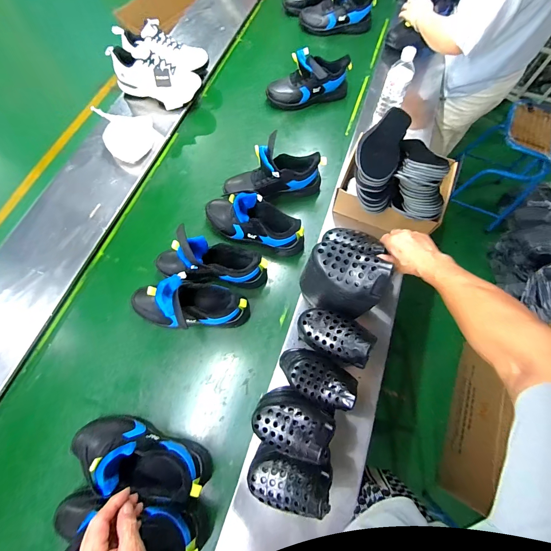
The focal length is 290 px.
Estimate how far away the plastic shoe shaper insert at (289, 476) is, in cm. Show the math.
Opposite edges: (248, 469), (329, 496)
True size across the line of sight ≈ 13.8 cm
Size in pixels = √((329 - 248)² + (496 - 469)²) = 85 px
Distance from the camera = focal length × true size / size in pixels = 290 × 13.8 / 85 = 47.1 cm
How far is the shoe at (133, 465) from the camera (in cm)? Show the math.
Opposite edges: (71, 451), (212, 467)
True size across the line of sight ≈ 27.4 cm
Size in pixels = √((212 - 71)² + (467 - 451)²) = 142 px
Distance from the camera = focal length × true size / size in pixels = 290 × 27.4 / 142 = 56.0 cm
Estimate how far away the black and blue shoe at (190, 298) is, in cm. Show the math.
Opposite edges: (131, 301), (249, 302)
True size across the line of sight ≈ 27.9 cm
Size in pixels = √((249 - 131)² + (302 - 301)²) = 118 px
Distance from the camera = focal length × true size / size in pixels = 290 × 27.9 / 118 = 68.6 cm
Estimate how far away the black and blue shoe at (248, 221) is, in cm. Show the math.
Opposite edges: (204, 207), (304, 238)
True size across the line of sight ≈ 27.7 cm
Size in pixels = √((304 - 204)² + (238 - 207)²) = 105 px
Distance from the camera = focal length × true size / size in pixels = 290 × 27.7 / 105 = 76.5 cm
